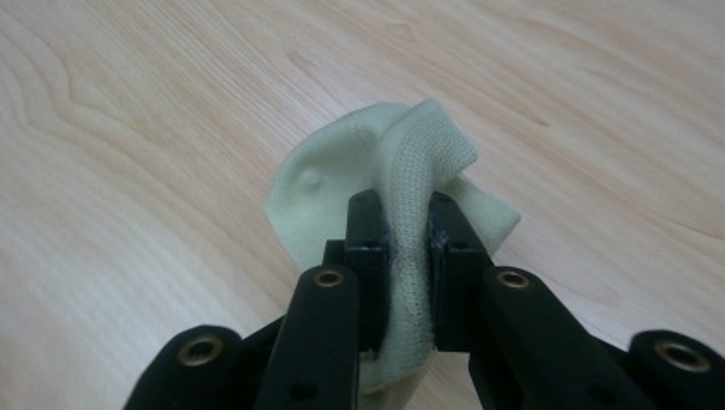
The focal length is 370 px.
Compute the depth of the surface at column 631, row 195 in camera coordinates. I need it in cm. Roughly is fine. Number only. 19
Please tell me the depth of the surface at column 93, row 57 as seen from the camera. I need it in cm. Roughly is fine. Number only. 23
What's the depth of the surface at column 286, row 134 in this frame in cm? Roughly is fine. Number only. 21
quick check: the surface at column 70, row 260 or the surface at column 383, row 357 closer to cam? surface at column 383, row 357
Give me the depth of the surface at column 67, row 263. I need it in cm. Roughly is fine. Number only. 18
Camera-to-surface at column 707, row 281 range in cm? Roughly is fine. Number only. 18
